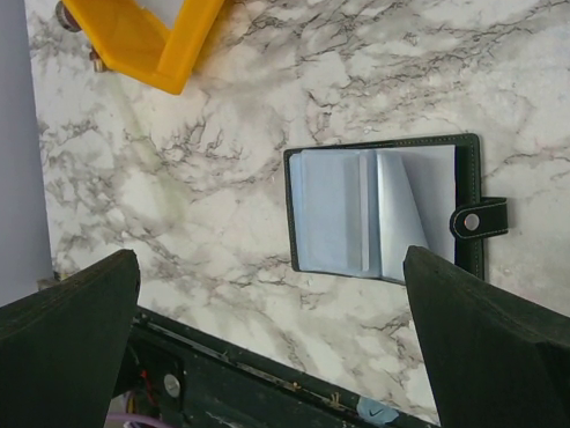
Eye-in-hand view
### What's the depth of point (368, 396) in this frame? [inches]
Depth: 14.6 in.

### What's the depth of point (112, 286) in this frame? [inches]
Depth: 4.9 in.

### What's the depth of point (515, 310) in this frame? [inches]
Depth: 3.5 in.

